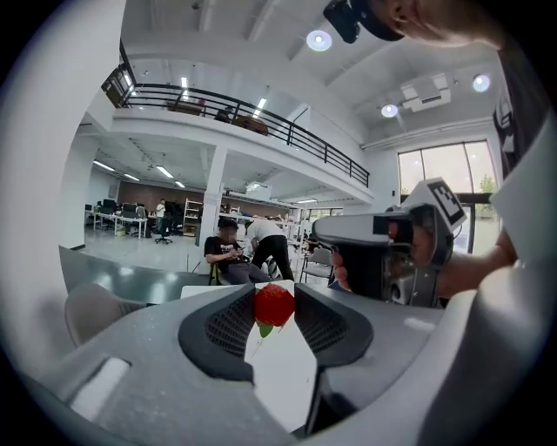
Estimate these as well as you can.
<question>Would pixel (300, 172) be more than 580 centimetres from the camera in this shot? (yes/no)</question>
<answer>No</answer>
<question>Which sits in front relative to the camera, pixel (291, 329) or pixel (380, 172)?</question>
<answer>Pixel (291, 329)</answer>
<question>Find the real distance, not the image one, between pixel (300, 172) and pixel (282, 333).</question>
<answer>299 centimetres</answer>
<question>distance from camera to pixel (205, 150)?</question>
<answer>252 centimetres</answer>
